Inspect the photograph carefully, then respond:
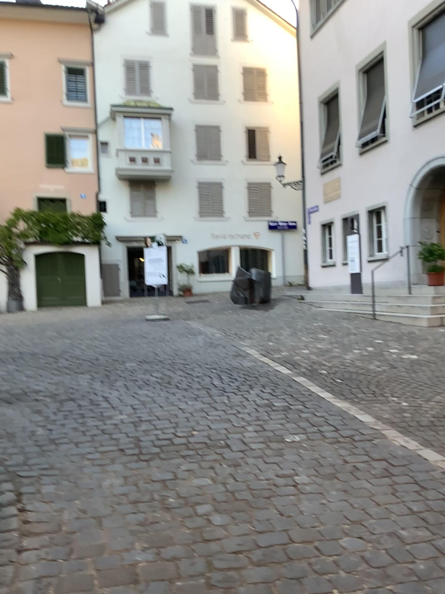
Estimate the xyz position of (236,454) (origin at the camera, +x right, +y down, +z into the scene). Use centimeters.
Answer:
(11, 116, 347)

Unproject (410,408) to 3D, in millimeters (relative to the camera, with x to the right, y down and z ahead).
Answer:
(1740, 1086, 4543)

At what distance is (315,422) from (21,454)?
7.63 feet

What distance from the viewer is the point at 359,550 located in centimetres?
230

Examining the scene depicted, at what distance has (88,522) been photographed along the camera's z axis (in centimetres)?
254

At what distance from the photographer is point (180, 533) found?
243cm

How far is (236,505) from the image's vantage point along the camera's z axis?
107 inches

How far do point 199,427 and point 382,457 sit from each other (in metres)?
1.45

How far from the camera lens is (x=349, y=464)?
3.31 metres

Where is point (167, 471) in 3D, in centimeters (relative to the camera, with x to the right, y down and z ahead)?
(-35, 117, 319)

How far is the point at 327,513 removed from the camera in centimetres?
264

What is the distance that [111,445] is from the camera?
3.66m

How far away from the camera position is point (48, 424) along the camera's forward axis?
4.18 m

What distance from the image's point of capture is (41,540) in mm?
2357
